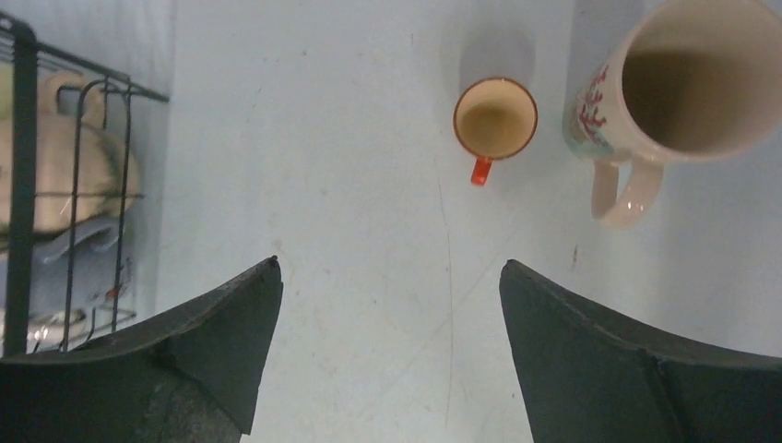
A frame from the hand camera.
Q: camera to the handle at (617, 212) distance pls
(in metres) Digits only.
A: 0.246
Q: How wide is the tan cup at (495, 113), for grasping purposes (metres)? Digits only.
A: 0.064
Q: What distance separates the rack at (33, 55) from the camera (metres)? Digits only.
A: 0.253
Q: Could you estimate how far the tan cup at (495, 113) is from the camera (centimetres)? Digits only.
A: 32.7
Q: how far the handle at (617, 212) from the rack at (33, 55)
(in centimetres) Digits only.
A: 38.4
